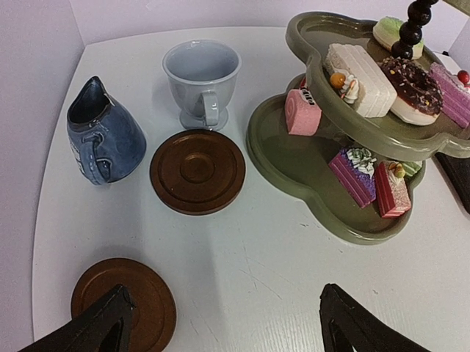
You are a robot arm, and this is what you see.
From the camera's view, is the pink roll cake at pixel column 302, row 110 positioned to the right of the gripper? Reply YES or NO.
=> YES
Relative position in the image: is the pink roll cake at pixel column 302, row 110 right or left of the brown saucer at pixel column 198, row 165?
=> Right
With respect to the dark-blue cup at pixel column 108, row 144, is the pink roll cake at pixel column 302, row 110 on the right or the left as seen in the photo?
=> Right
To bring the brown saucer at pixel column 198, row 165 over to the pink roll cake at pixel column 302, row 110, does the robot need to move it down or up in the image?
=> Up
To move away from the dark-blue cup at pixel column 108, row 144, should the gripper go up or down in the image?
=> Down
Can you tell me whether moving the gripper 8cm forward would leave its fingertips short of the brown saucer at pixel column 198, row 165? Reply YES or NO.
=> YES
